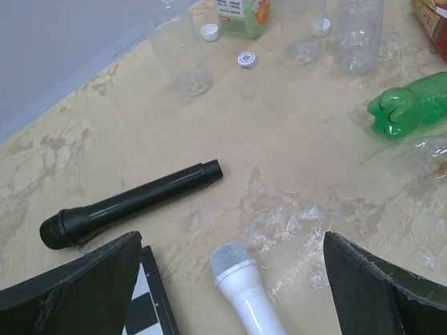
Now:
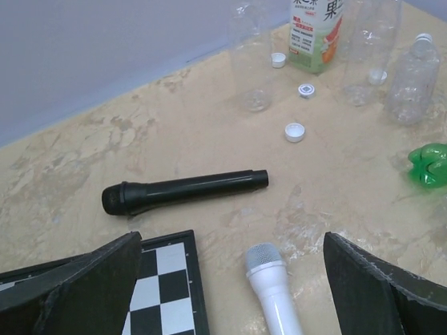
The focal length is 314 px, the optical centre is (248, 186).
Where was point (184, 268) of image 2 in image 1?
[147, 290]
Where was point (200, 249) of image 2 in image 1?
[163, 264]
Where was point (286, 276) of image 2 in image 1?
[258, 274]
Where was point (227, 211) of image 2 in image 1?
[184, 215]
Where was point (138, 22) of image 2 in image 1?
[41, 23]
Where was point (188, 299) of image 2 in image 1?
[157, 324]
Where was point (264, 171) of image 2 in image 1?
[215, 161]
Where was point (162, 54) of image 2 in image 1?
[82, 54]
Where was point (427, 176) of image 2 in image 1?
[391, 127]
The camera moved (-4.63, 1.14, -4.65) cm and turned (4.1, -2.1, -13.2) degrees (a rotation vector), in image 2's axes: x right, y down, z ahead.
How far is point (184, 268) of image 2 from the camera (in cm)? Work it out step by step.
In image 1: (147, 290)
Lens distortion: small
Corrected for the turn = (147, 290) rotated by (-4.1, 2.1, 13.2) degrees = (133, 289)
Disparity in x = 133 - 184 = -51 px
Pixels from centre = 133 - 248 = -115 px
Depth = (focal length * move right - pixels from centre * move ahead) / disparity = (314 * (-4.63) - (-115) * (-4.65)) / (-51) = (-1453.82 - 534.75) / (-51) = -1988.57 / (-51) = 39.0 cm
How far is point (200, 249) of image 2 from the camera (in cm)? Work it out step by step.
In image 1: (163, 264)
Lens distortion: small
Corrected for the turn = (163, 264) rotated by (-4.1, 2.1, 13.2) degrees = (156, 267)
Disparity in x = 156 - 200 = -44 px
Pixels from centre = 156 - 248 = -92 px
Depth = (focal length * move right - pixels from centre * move ahead) / disparity = (314 * (-4.63) - (-92) * (-4.65)) / (-44) = (-1453.82 - 427.8) / (-44) = -1881.62 / (-44) = 42.8 cm
